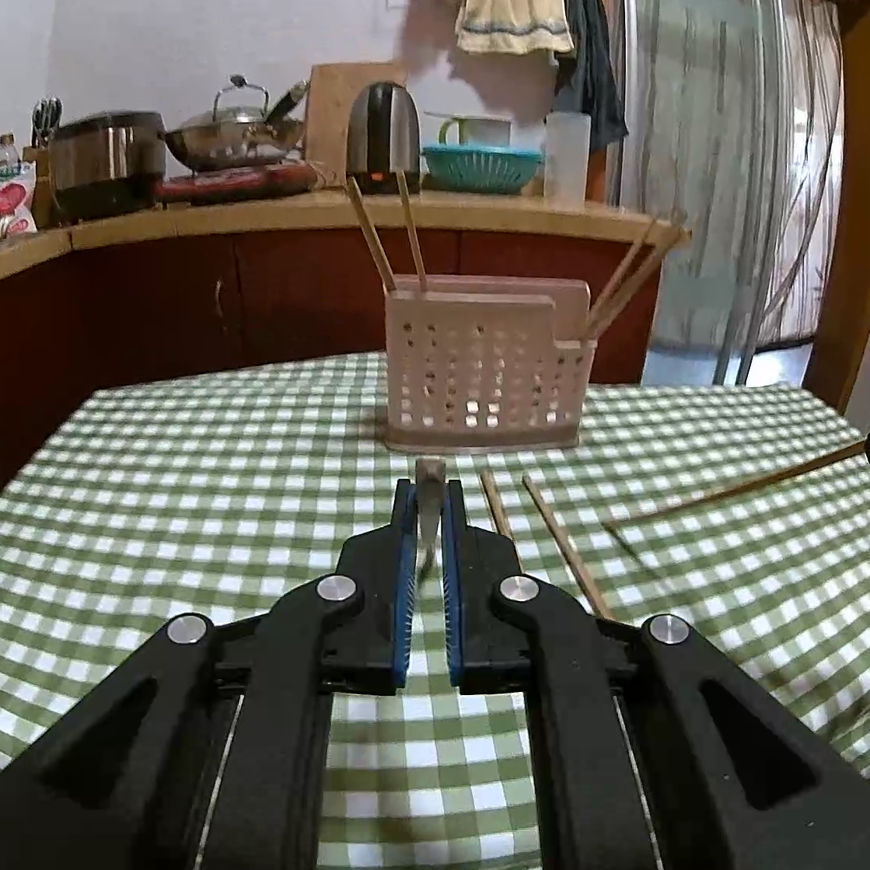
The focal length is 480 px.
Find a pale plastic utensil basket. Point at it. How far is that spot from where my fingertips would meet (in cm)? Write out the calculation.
Where the fingertips would meet: pixel (428, 502), depth ≈ 13.1 cm
Pale plastic utensil basket: pixel (488, 358), depth ≈ 38.8 cm
Forward = object depth - fingertip depth = 38.8 - 13.1 = 25.7 cm
Right of the fingertips ≈ 4.9 cm
Down from the fingertips ≈ -5.1 cm
Total distance = √(forward² + right² + down²) = √(25.7² + 4.9² + (-5.1)²) = 26.7 cm
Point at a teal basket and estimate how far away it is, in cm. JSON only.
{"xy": [462, 168], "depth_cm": 95.7}
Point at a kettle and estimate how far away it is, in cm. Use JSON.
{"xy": [384, 137], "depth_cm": 78.7}
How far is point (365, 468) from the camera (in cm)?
40.1
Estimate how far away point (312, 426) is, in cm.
45.8
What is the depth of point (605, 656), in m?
0.063
